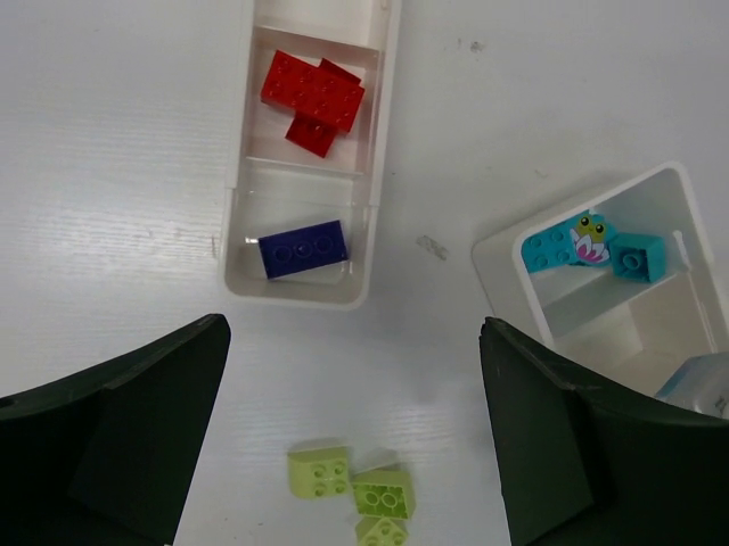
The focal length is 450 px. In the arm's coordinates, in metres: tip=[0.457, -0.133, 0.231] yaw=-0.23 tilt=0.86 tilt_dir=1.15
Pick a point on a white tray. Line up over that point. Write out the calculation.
White tray: pixel (281, 188)
Where the gripper would land: (304, 288)
Error right in the picture ≈ -0.016 m
Error up in the picture ≈ 0.075 m
Picture right, in the arm's axes = (cos(yaw), sin(yaw)) = (cos(-0.23), sin(-0.23)) = (0.974, -0.228)
Picture up, in the arm's axes = (-sin(yaw), cos(yaw)) = (0.228, 0.974)
Move = error right × picture right + error up × picture up = -0.016 × (0.974, -0.228) + 0.075 × (0.228, 0.974) = (0.002, 0.077) m
Target = tip + move = (0.457, -0.133) + (0.002, 0.077) = (0.459, -0.056) m
Length of the move = √(0.002² + 0.077²) = 0.077 m
Lined up already (within 0.02 m)? 0.077 ≥ 0.02, so no
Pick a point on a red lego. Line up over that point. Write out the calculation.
Red lego: pixel (300, 85)
Where the gripper would land: (304, 288)
Error right in the picture ≈ -0.005 m
Error up in the picture ≈ 0.135 m
Picture right, in the arm's axes = (cos(yaw), sin(yaw)) = (cos(-0.23), sin(-0.23)) = (0.974, -0.228)
Picture up, in the arm's axes = (-sin(yaw), cos(yaw)) = (0.228, 0.974)
Move = error right × picture right + error up × picture up = -0.005 × (0.974, -0.228) + 0.135 × (0.228, 0.974) = (0.026, 0.133) m
Target = tip + move = (0.457, -0.133) + (0.026, 0.133) = (0.483, 0.000) m
Length of the move = √(0.026² + 0.133²) = 0.136 m
Lined up already (within 0.02 m)? 0.136 ≥ 0.02, so no
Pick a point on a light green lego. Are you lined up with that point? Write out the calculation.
Light green lego: pixel (317, 471)
Where the gripper would land: (304, 288)
Error right in the picture ≈ 0.010 m
Error up in the picture ≈ -0.147 m
Picture right, in the arm's axes = (cos(yaw), sin(yaw)) = (cos(-0.23), sin(-0.23)) = (0.974, -0.228)
Picture up, in the arm's axes = (-sin(yaw), cos(yaw)) = (0.228, 0.974)
Move = error right × picture right + error up × picture up = 0.010 × (0.974, -0.228) + (-0.147) × (0.228, 0.974) = (-0.024, -0.145) m
Target = tip + move = (0.457, -0.133) + (-0.024, -0.145) = (0.433, -0.278) m
Length of the move = √((-0.024)² + (-0.145)²) = 0.147 m
Lined up (within 0.02 m)? 0.147 ≥ 0.02, so no
